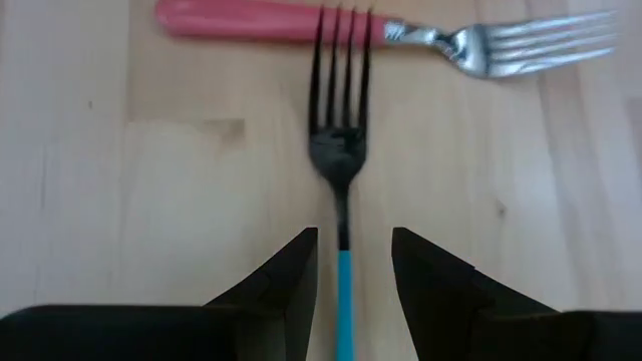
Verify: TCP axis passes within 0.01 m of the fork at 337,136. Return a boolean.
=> false
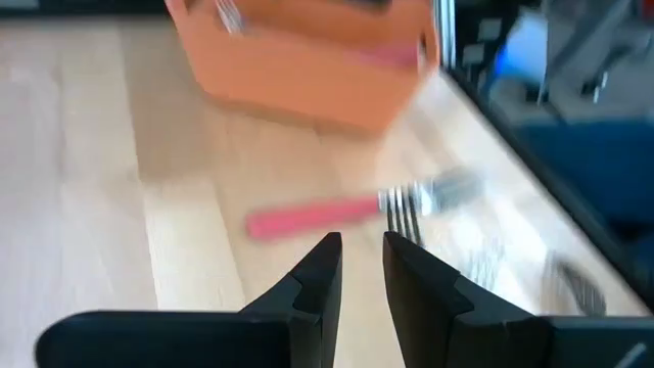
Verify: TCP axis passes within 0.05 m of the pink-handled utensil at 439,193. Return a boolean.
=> false
